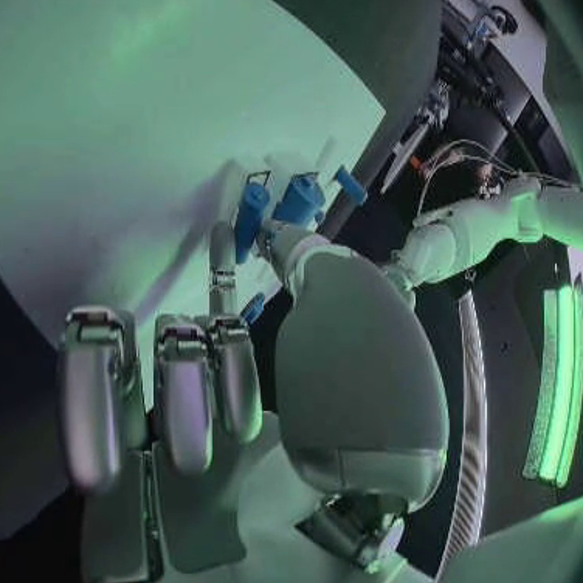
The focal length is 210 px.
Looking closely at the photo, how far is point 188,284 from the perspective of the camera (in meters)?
0.143

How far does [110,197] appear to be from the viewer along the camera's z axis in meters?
0.055

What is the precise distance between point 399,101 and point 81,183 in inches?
16.56

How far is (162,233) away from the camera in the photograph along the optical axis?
90mm

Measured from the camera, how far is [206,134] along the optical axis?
0.076m

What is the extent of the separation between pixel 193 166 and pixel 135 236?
3.7 cm

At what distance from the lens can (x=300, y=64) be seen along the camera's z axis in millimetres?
87

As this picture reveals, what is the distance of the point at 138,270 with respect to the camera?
0.295 feet

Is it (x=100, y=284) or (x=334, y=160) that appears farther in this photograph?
(x=334, y=160)

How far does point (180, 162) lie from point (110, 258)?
1.85 inches

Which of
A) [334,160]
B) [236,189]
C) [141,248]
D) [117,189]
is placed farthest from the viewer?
[334,160]

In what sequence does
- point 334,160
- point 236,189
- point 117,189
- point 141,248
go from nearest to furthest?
point 117,189
point 141,248
point 236,189
point 334,160

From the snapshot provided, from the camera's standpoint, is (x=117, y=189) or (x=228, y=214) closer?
(x=117, y=189)

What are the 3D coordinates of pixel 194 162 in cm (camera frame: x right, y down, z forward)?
(-4.2, -4.7, 8.0)

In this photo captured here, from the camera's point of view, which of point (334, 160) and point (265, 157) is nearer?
point (265, 157)

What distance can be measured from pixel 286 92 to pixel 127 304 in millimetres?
133

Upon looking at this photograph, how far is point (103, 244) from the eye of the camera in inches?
2.44

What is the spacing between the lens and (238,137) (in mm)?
91

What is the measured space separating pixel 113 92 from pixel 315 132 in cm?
14.3

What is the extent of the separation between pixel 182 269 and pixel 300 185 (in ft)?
0.295

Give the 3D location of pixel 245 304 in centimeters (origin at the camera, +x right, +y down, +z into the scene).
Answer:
(-7.5, 1.7, 33.5)

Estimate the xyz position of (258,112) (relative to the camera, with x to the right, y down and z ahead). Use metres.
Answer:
(-0.014, -0.073, 0.090)

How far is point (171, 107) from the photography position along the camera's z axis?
0.055m
